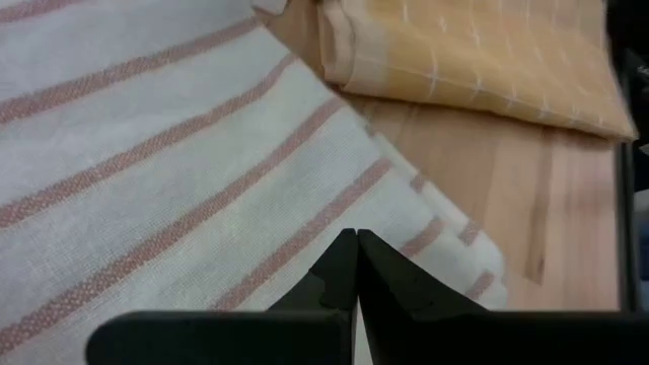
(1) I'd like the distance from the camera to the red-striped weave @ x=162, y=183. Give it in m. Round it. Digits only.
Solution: 0.13
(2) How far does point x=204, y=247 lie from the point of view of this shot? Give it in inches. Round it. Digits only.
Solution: 5
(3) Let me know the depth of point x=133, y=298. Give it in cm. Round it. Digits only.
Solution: 12
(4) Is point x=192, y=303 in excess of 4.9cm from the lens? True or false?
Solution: True
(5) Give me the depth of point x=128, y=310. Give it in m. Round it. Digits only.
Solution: 0.11
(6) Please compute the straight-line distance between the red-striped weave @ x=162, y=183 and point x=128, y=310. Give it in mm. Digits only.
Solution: 49
